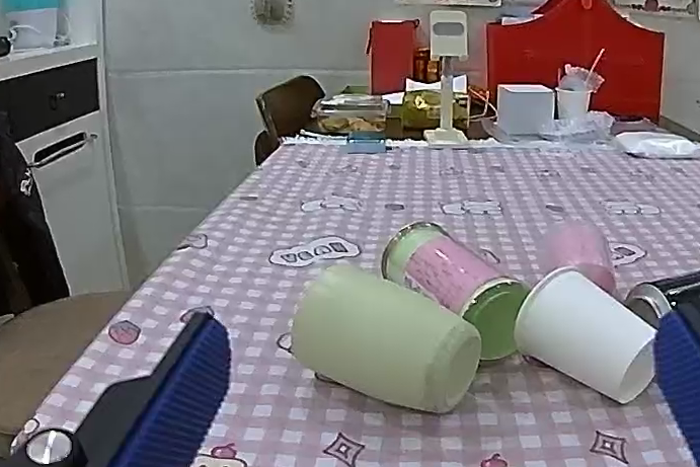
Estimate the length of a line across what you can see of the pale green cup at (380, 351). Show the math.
True size ~ 7.1 cm
Opposite edges: (363, 393), (407, 289)
Size in pixels = sqrt((407 - 363)**2 + (393 - 289)**2) = 113 px
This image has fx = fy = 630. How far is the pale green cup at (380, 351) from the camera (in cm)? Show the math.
Depth = focal length * true size / size in pixels = 630 * 7.1 / 113 = 39.6 cm
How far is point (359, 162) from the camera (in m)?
0.978
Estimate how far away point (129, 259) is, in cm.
172.6
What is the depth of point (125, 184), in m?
1.672
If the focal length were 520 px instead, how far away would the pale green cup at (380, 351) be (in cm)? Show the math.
Depth = focal length * true size / size in pixels = 520 * 7.1 / 113 = 32.7 cm
